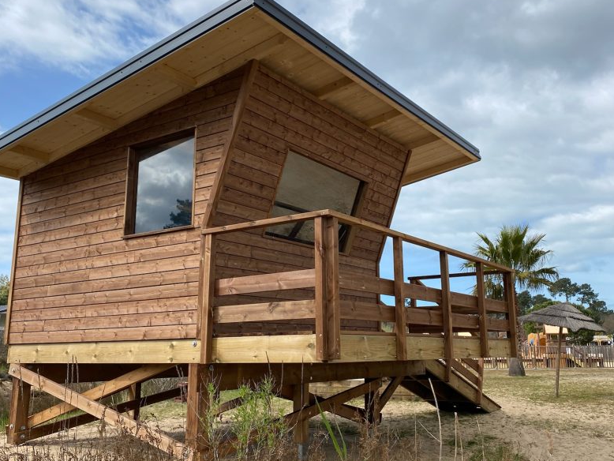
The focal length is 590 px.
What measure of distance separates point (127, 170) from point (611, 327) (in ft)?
254

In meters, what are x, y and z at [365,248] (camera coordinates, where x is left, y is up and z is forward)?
(-0.93, -0.28, 9.31)

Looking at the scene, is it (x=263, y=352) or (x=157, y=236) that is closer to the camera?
(x=263, y=352)

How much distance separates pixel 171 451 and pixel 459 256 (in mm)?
4023

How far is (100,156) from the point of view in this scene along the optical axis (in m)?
8.22

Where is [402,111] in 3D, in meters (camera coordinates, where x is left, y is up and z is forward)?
(-1.32, 1.63, 8.04)

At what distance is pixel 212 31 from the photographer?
19.8 ft

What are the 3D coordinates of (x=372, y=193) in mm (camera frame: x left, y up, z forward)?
(-1029, 573, 9175)

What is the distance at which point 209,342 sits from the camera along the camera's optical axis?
6.20m

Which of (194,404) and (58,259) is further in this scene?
(58,259)

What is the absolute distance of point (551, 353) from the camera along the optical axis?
26.9 meters

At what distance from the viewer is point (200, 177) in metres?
6.90

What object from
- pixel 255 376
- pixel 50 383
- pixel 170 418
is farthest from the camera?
pixel 170 418

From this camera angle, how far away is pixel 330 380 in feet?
25.6

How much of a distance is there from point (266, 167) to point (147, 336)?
2.42 metres

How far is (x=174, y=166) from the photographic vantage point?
7.45m

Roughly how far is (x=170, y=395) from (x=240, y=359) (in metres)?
4.04

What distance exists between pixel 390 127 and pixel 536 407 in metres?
6.89

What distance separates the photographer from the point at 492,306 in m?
8.40

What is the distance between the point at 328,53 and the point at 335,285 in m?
2.78

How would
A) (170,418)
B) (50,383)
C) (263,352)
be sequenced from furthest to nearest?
1. (170,418)
2. (50,383)
3. (263,352)

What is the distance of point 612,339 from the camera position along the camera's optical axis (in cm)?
5224
